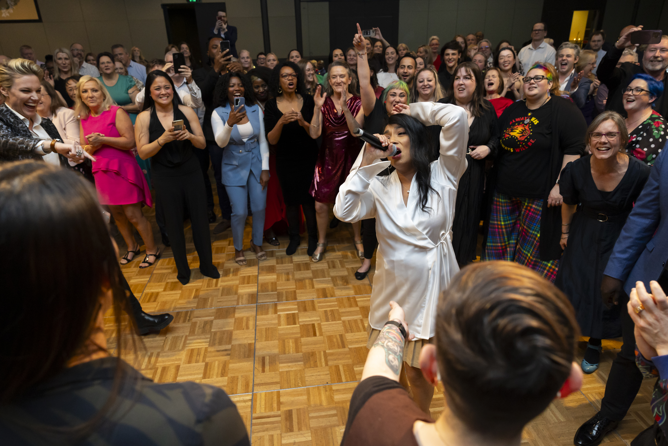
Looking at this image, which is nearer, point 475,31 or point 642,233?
point 642,233

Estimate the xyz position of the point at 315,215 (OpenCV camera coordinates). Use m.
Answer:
(-0.18, -0.07, 3.88)

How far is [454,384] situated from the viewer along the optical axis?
2.13ft

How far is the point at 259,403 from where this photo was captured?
215 cm

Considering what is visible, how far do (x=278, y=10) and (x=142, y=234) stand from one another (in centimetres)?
623

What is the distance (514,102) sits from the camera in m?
2.95

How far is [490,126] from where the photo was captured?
2.95 m

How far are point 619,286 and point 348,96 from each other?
2.39 metres

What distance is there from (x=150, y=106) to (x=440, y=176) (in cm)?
233

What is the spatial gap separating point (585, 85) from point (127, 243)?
4592 mm

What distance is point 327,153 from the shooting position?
3488 mm

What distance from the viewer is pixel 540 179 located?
2.73m

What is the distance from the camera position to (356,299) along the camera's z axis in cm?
308

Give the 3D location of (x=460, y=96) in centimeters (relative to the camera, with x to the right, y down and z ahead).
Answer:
(93, -92, 294)

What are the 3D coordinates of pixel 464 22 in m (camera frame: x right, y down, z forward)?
(2.76, -4.24, 8.52)

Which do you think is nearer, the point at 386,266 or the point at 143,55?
the point at 386,266

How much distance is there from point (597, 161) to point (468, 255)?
1.17 meters

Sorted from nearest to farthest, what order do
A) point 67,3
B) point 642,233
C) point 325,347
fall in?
point 642,233 < point 325,347 < point 67,3

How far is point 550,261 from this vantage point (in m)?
2.73

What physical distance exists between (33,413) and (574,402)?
2384 millimetres

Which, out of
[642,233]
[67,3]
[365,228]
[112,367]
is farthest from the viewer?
[67,3]

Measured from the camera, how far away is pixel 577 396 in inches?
84.7
